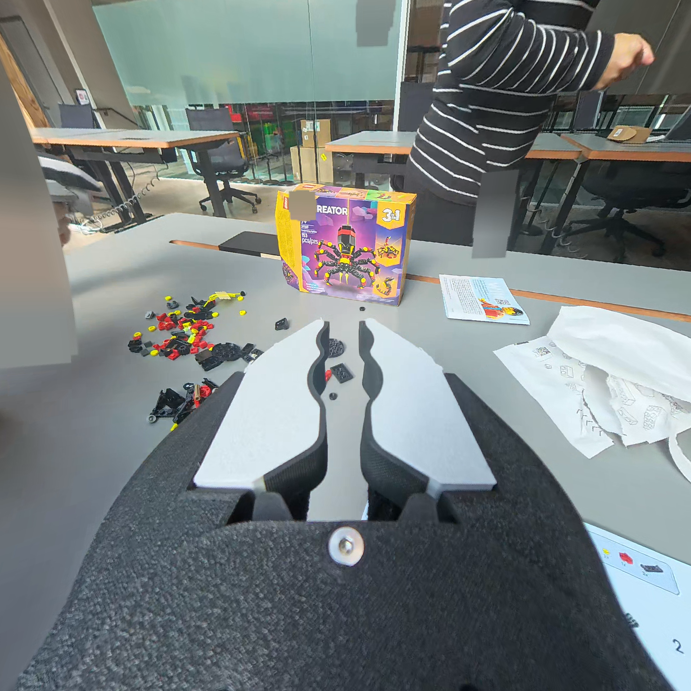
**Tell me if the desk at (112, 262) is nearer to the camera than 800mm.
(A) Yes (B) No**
A

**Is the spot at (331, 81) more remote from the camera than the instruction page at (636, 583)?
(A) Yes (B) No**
A

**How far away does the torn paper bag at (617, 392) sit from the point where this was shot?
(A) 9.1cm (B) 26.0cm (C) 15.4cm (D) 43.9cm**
B

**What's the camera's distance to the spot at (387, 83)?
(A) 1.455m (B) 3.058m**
B

